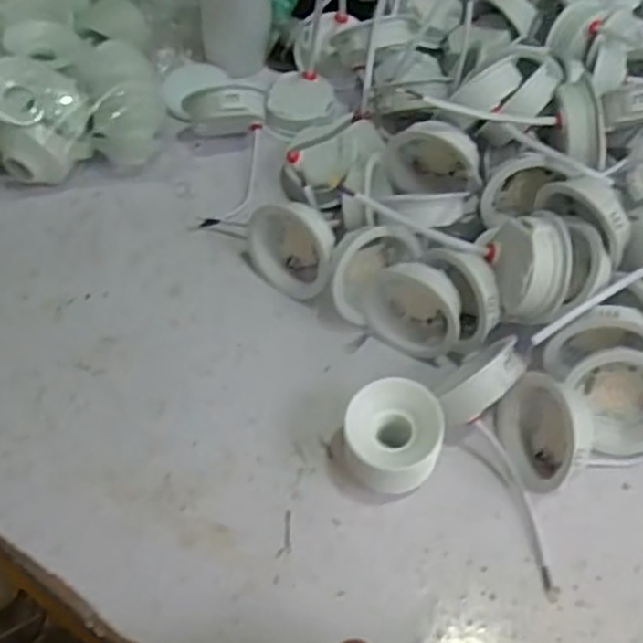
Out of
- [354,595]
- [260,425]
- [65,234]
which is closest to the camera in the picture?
[354,595]

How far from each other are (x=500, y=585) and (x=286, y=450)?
0.154m

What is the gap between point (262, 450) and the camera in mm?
474

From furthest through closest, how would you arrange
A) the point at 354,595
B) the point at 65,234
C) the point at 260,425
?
the point at 65,234 > the point at 260,425 > the point at 354,595

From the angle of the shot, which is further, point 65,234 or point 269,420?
point 65,234

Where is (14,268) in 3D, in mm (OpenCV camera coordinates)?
(-234, -40, 553)

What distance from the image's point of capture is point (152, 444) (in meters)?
0.478

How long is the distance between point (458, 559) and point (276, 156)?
34.7 centimetres

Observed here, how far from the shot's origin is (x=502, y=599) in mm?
425

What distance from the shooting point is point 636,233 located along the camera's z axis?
470mm

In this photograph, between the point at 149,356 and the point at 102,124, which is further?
the point at 102,124

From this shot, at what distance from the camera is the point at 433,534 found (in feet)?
1.461

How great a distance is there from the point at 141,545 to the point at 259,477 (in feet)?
0.271

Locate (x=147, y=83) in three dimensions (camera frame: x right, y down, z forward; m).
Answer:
(-0.143, -0.196, 0.592)

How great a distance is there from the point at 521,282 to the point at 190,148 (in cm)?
31.8

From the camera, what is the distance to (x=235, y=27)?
62.4 centimetres

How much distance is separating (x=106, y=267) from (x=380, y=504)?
276 millimetres

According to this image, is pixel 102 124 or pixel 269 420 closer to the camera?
pixel 269 420

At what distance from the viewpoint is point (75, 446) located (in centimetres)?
47.9

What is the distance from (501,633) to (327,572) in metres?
0.106

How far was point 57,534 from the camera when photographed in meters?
0.449

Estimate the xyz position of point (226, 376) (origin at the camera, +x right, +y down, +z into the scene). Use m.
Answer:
(-0.066, 0.038, 0.503)

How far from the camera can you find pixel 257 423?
48.3cm
